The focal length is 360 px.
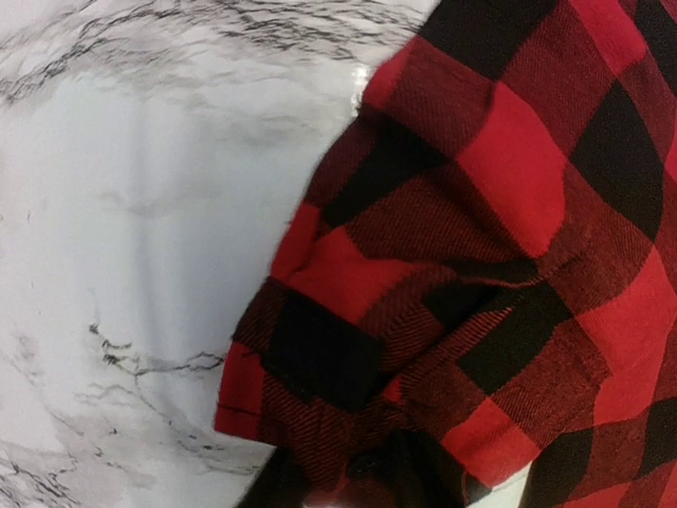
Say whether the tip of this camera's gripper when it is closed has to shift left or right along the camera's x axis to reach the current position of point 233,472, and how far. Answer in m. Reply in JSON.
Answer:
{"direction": "left", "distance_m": 0.036}

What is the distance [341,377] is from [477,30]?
0.328 feet

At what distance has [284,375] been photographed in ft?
0.28

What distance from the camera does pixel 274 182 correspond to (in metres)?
0.09

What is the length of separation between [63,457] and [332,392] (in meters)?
0.11

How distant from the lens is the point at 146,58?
80 millimetres

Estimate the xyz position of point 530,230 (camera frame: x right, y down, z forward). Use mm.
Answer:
(45, -7, 79)

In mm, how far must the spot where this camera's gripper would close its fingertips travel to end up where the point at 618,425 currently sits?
103

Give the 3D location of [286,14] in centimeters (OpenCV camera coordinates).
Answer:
(-1.6, -6.8, 8.2)

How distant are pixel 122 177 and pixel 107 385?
0.06 meters

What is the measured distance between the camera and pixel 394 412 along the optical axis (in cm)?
9.0

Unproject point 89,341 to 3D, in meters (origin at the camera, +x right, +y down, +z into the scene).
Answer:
(-0.077, 0.024, 0.086)

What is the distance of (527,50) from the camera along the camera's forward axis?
81mm

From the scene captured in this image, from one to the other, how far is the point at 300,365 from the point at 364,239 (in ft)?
0.11

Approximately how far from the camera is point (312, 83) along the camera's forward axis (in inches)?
3.35

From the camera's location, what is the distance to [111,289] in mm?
86

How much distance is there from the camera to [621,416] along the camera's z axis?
0.320 feet

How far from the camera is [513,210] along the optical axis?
0.08 meters

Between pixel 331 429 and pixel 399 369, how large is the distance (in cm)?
2.3

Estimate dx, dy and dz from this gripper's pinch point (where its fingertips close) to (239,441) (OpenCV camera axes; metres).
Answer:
(-0.032, 0.000, 0.000)

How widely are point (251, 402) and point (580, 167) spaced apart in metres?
0.11

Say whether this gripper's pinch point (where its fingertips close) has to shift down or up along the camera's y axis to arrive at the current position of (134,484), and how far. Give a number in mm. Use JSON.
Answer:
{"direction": "down", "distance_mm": 24}
